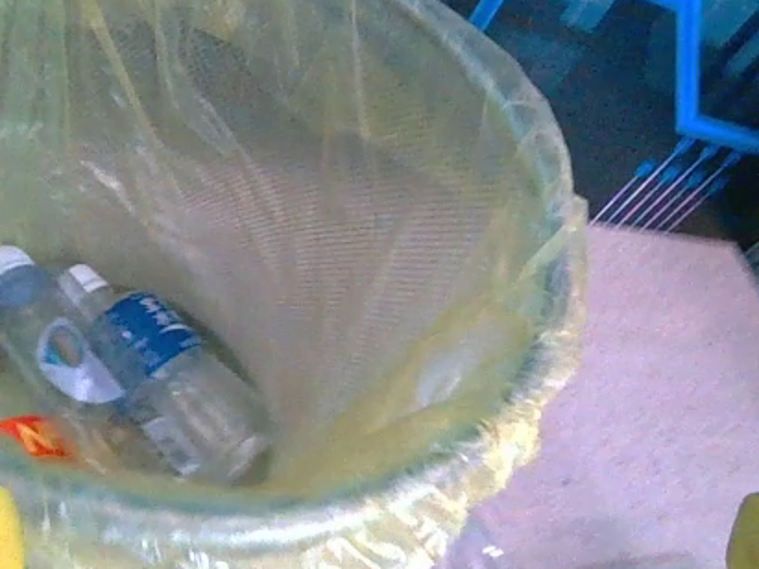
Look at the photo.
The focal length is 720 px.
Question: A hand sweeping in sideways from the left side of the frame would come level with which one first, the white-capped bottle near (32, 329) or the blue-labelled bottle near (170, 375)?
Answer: The white-capped bottle.

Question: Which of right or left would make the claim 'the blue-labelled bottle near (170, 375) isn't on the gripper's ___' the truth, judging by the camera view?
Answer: Right.

